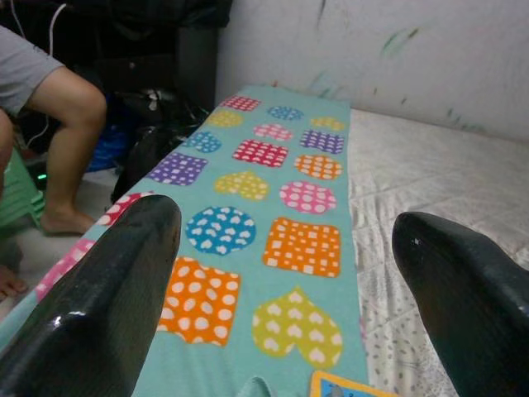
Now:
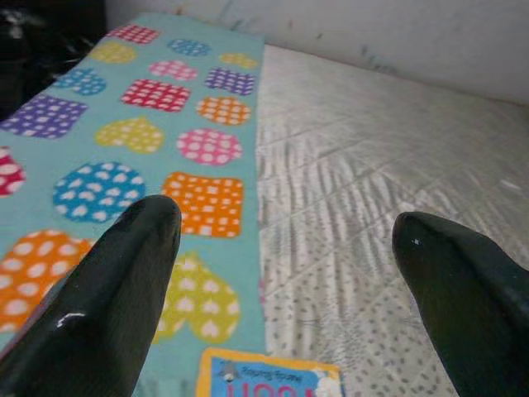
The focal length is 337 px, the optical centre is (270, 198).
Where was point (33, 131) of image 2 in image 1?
[170, 180]
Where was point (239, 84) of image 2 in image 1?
[330, 144]
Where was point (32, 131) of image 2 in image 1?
[169, 180]
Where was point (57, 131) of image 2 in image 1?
[186, 181]
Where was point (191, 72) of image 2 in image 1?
[288, 133]
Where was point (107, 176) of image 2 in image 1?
[225, 218]
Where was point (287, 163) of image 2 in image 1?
[378, 215]
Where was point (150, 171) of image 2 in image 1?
[259, 216]
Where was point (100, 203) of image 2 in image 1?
[221, 239]
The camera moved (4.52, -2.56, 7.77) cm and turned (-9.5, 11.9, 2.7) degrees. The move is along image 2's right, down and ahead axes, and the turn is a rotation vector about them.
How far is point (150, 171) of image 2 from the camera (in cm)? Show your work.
Same point in image 1: (259, 216)
Lens distortion: small
With the camera's turn undone = (259, 216) rotated by (9.5, -11.9, -2.7) degrees = (187, 162)
Shift in x = 187 − 150 = 37 px
Pixels from centre = 187 − 270 = -83 px
Depth = (focal length × move right − pixels from centre × move ahead) ÷ shift = (337 × 4.52 − (-83) × 7.77) ÷ 37 = (1523.24 − (-644.91)) ÷ 37 = 2168.15 ÷ 37 = 58.6 cm
